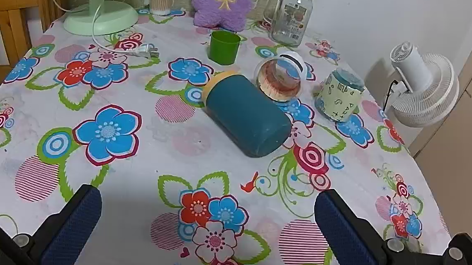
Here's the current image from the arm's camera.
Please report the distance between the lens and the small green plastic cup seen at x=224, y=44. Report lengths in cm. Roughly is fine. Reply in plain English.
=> Maybe 42 centimetres.
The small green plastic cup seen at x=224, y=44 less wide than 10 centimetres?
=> yes
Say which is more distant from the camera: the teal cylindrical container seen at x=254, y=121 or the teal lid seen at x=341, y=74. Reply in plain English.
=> The farther one is the teal lid.
